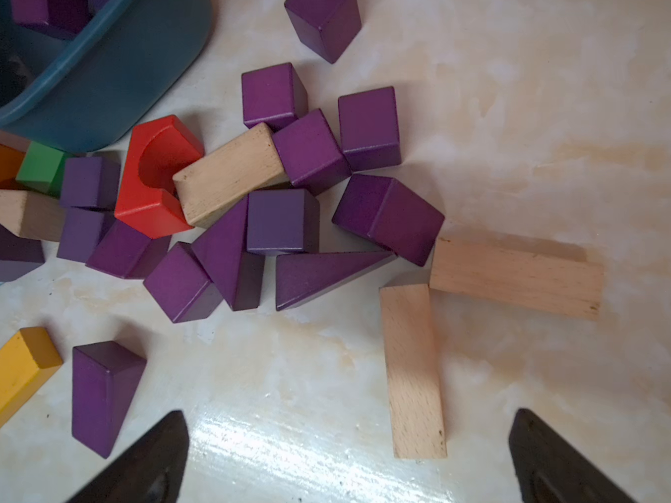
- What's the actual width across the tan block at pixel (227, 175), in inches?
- 1.2in
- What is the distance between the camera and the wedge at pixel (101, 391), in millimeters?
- 185mm
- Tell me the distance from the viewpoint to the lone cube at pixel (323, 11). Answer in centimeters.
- 18.1cm
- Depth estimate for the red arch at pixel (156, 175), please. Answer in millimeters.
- 193mm
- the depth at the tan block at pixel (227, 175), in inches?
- 7.0in
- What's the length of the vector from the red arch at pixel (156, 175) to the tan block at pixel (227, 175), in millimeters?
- 49mm
